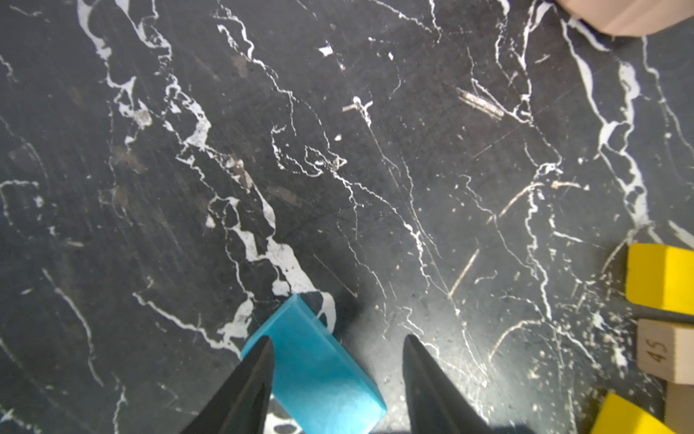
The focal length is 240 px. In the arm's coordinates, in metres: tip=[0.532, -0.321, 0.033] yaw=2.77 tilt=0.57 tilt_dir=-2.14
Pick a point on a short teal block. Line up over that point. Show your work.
Short teal block: at (319, 375)
Going straight down, the gripper lands at: (338, 341)
Gap right in the picture ≈ -0.008 m
Gap up in the picture ≈ -0.011 m
Picture right, in the arm's axes = (cos(yaw), sin(yaw)) = (cos(2.77), sin(2.77)) = (-0.932, 0.363)
Picture up, in the arm's axes = (-sin(yaw), cos(yaw)) = (-0.363, -0.932)
Move = gap right · picture right + gap up · picture up = -0.008 · (-0.932, 0.363) + (-0.011) · (-0.363, -0.932) = (0.011, 0.007) m
Target = tip + move = (0.532, -0.321) + (0.011, 0.007) = (0.543, -0.314) m
Distance to move = √(0.011² + 0.007²) = 0.013 m
Lined up before the move (within 0.02 m)? 0.013 < 0.02, so yes
